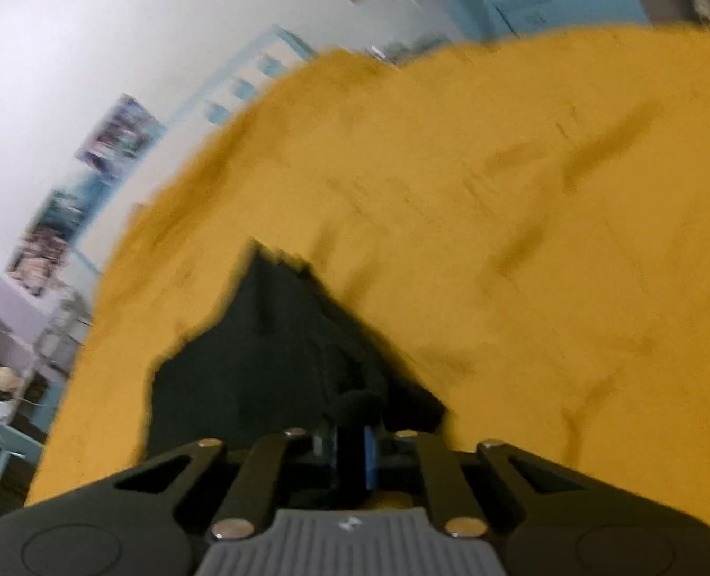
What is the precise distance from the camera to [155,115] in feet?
5.428

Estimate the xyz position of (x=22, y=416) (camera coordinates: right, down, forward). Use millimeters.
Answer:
(-1877, 668, 1581)

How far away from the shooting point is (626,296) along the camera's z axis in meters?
0.161

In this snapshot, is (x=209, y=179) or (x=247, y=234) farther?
(x=209, y=179)

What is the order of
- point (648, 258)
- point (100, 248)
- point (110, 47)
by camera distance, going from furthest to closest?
point (100, 248), point (110, 47), point (648, 258)

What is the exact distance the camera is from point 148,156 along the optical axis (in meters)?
1.719

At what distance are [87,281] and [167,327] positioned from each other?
1577mm

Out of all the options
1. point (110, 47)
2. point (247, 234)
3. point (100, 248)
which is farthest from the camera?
point (100, 248)

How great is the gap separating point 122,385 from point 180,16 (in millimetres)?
1722

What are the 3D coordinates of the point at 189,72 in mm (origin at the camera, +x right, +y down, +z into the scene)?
(-781, -1047, 1603)

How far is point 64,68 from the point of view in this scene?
1.392 metres

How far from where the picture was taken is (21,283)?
67.74 inches

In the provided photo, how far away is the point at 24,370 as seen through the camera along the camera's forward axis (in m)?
1.538

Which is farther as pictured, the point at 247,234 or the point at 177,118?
the point at 177,118

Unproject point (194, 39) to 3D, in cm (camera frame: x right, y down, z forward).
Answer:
(-75.7, -120.1, 153.1)

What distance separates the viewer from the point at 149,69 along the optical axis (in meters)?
1.543

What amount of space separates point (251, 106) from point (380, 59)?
573 millimetres

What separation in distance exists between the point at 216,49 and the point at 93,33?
0.684 metres

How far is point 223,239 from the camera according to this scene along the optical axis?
88.8 centimetres

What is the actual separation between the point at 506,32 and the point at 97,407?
2023 mm

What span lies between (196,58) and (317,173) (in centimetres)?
143.7

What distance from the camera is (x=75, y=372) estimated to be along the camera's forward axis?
4.017 ft
